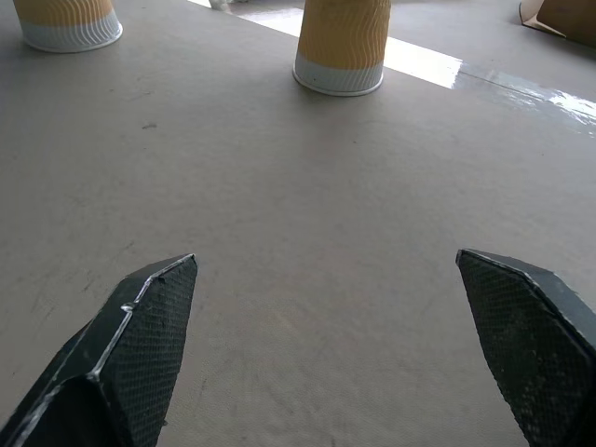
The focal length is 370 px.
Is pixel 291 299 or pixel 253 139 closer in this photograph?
pixel 291 299

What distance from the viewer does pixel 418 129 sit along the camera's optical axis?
0.24 meters

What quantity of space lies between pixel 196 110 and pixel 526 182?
203 millimetres

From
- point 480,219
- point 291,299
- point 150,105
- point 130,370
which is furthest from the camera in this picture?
point 150,105

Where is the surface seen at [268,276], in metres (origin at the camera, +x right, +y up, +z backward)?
(-0.010, -0.023, -0.159)

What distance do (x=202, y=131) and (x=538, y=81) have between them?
268mm

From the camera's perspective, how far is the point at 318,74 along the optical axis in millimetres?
261

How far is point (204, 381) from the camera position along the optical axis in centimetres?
12.9

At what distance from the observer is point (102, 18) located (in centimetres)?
28.3

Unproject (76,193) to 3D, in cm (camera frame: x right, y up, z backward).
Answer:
(-11.0, 1.5, -18.6)

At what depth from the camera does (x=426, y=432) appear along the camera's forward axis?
0.12 meters

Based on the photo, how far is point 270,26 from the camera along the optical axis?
32.9 cm

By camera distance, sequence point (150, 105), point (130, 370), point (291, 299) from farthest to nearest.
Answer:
point (150, 105)
point (291, 299)
point (130, 370)

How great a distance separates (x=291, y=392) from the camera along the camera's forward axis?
0.13 meters

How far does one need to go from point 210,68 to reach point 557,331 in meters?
0.27

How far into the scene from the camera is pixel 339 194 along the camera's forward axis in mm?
194

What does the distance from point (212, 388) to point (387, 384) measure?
6.2cm

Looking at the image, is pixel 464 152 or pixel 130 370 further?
pixel 464 152

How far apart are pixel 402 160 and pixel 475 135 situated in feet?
0.20

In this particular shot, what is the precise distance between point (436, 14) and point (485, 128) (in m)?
0.20

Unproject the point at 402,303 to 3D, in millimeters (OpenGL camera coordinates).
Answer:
(46, -34, -153)

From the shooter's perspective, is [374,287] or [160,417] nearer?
[160,417]

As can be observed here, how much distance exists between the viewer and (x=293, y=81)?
0.27 m
